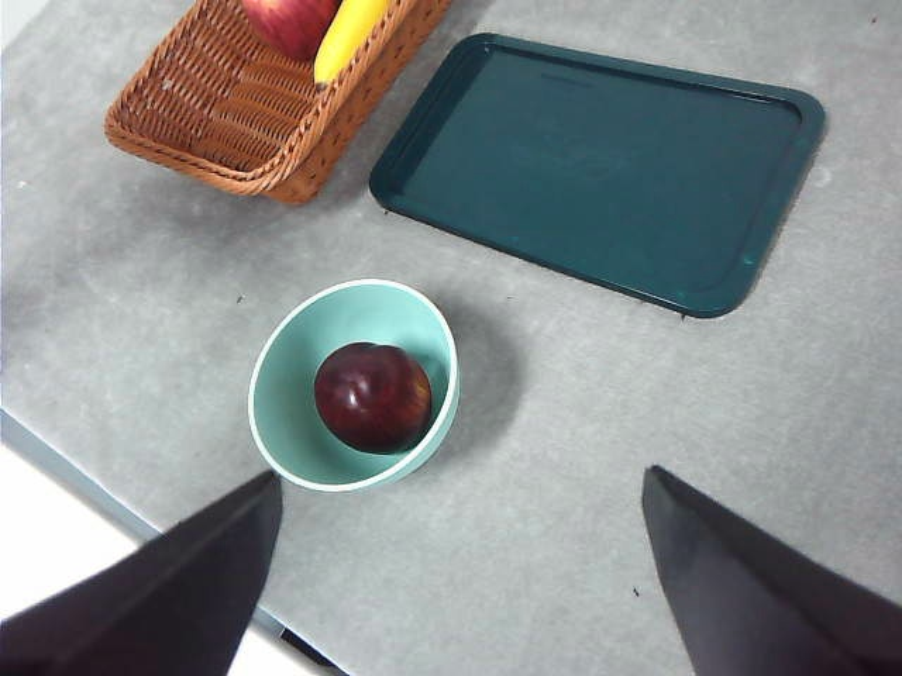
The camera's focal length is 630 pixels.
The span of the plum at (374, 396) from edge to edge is 0.06 m.
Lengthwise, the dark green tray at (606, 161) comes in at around 0.27 m.
